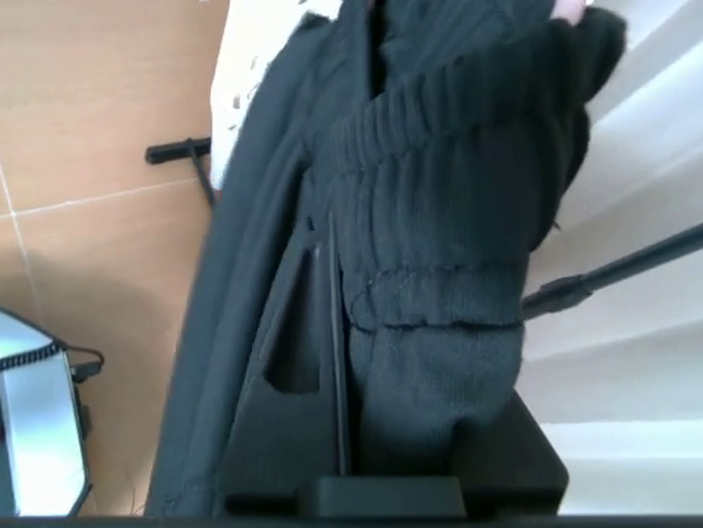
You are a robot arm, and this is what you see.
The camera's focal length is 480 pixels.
Please report the distance between the lens and point <605, 216>.
0.777 meters
Need depth of point <196, 169> from the camera.
1.271 meters
In three-dimensional space, how far apart are point <166, 255> and point <150, 429>?
0.411 meters
Where along the depth axis is point <150, 429>, counting from the camera?
1.012 meters
Point <169, 25> or point <166, 255>: which one is farther away from the camera?
point <169, 25>
Quick one: depth of point <139, 317>?
1.081 meters
distance camera point <656, 121>
0.656 meters
Measure the straight-line distance from point <169, 25> to point <196, 169>.
0.511 meters
